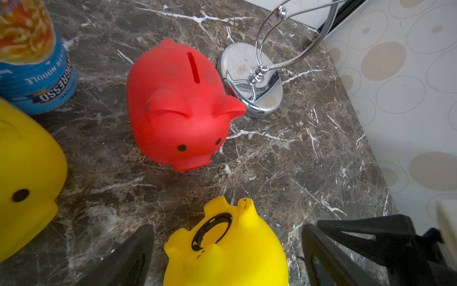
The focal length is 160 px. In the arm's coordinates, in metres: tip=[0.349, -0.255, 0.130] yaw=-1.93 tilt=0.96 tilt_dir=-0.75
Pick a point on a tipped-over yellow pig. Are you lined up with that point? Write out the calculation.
Tipped-over yellow pig: pixel (230, 262)
Spot straight below the gripper: (179, 223)
Gap right in the picture ≈ 0.017 m
Gap up in the picture ≈ -0.020 m
Picture right, in the arm's axes = (cos(yaw), sin(yaw)) = (cos(-1.93), sin(-1.93)) = (-0.352, -0.936)
Picture up, in the arm's axes = (-sin(yaw), cos(yaw)) = (0.936, -0.352)
Move = gap right * picture right + gap up * picture up = 0.017 * (-0.352, -0.936) + (-0.020) * (0.936, -0.352) = (-0.025, -0.009) m
Target = tip + move = (0.349, -0.255) + (-0.025, -0.009) = (0.324, -0.264) m
Distance to move = sqrt((-0.025)^2 + (-0.009)^2) = 0.027 m
Lined up (within 0.02 m)? 0.027 >= 0.02, so no
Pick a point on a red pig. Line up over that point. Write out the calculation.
Red pig: pixel (177, 104)
Spot straight below the gripper: (179, 223)
Gap right in the picture ≈ -0.036 m
Gap up in the picture ≈ 0.077 m
Picture right, in the arm's axes = (cos(yaw), sin(yaw)) = (cos(-1.93), sin(-1.93)) = (-0.352, -0.936)
Picture up, in the arm's axes = (-sin(yaw), cos(yaw)) = (0.936, -0.352)
Move = gap right * picture right + gap up * picture up = -0.036 * (-0.352, -0.936) + 0.077 * (0.936, -0.352) = (0.085, 0.007) m
Target = tip + move = (0.349, -0.255) + (0.085, 0.007) = (0.434, -0.248) m
Distance to move = sqrt(0.085^2 + 0.007^2) = 0.085 m
Lined up already (within 0.02 m)? 0.085 >= 0.02, so no
